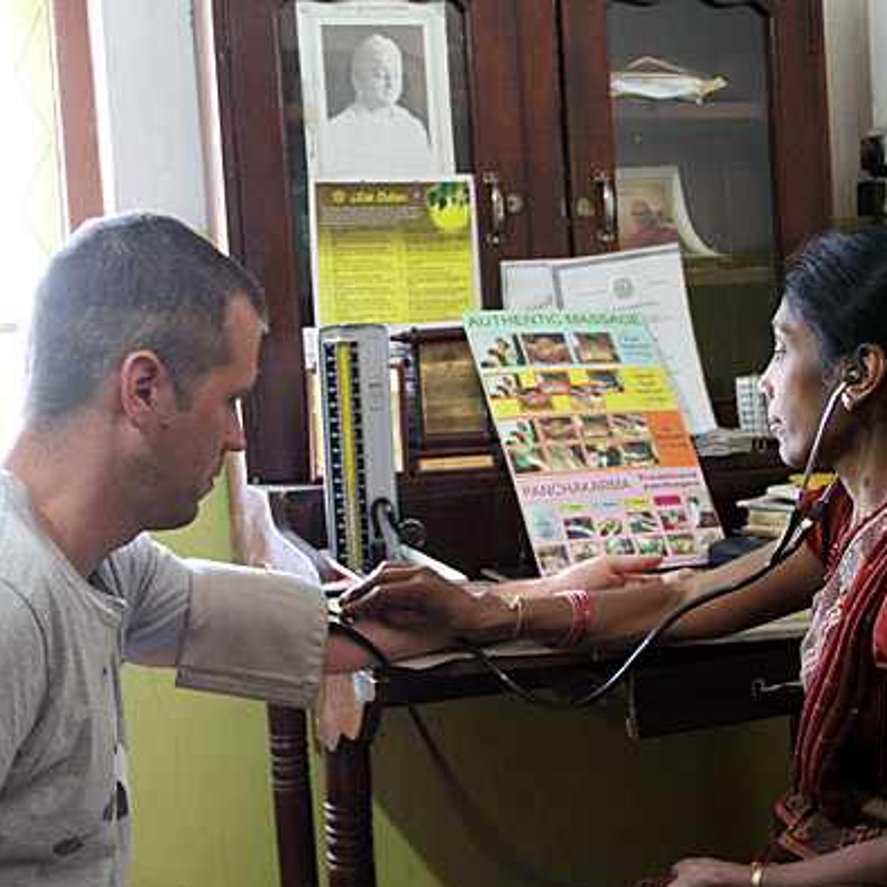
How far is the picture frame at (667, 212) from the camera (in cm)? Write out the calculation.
Edges: (620, 248), (714, 248)
True span ≈ 15.7 cm
Span in the image = 714 − 620 = 94 px
Focal length ≈ 1290 px
Depth = focal length × true span / span in the image = 1290 × 15.7 / 94 = 215.5 cm
